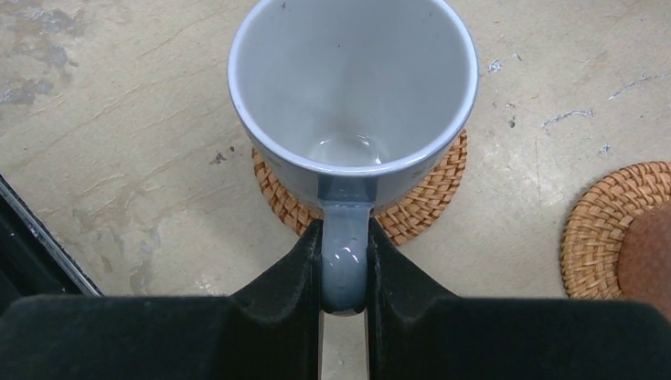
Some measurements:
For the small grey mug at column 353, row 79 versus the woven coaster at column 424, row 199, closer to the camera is the small grey mug.
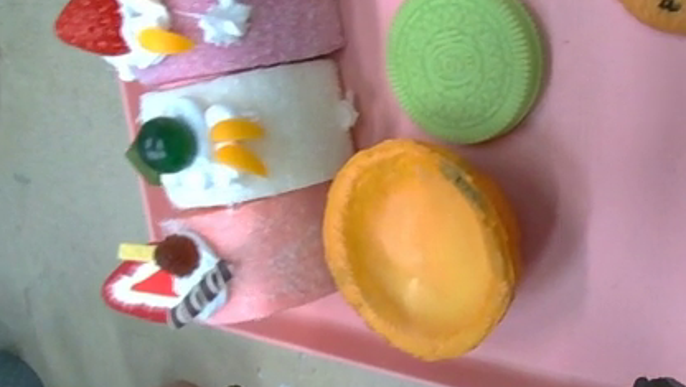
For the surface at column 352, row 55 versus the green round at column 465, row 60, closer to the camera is the green round at column 465, row 60.
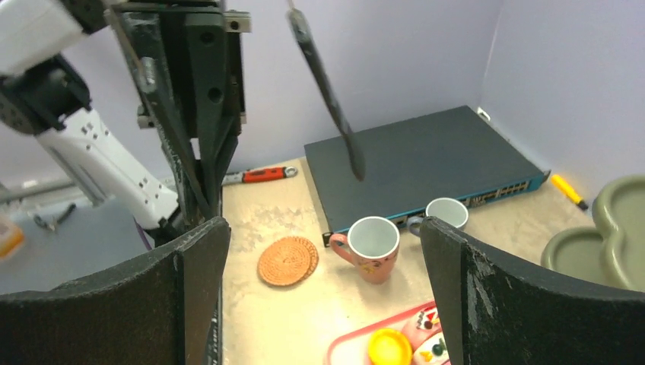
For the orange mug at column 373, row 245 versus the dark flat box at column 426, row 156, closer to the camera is the orange mug.
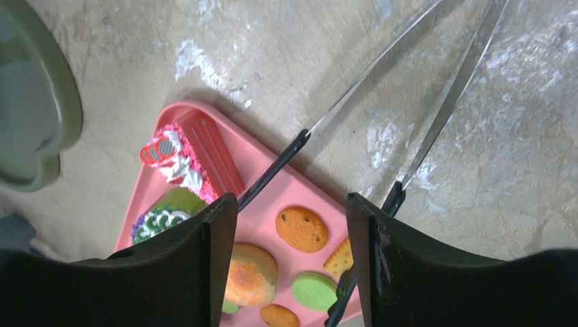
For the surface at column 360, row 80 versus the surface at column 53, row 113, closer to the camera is the surface at column 360, row 80.
